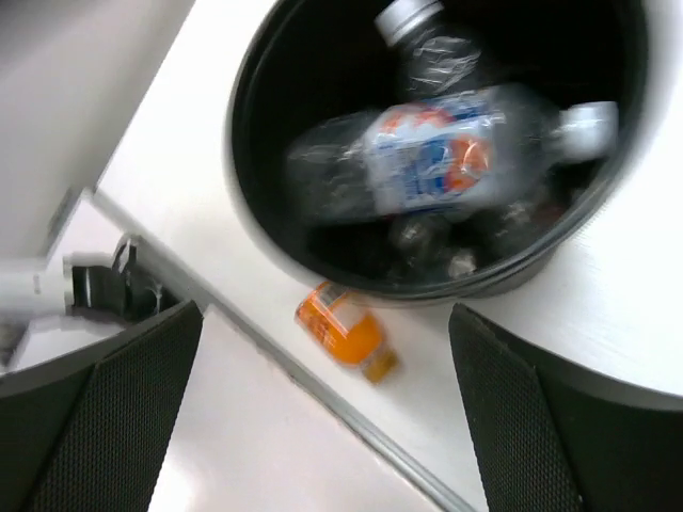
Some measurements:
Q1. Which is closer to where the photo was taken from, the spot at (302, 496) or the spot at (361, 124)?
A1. The spot at (361, 124).

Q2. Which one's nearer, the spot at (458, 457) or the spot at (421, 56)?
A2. The spot at (421, 56).

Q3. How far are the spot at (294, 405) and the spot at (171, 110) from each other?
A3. 538 mm.

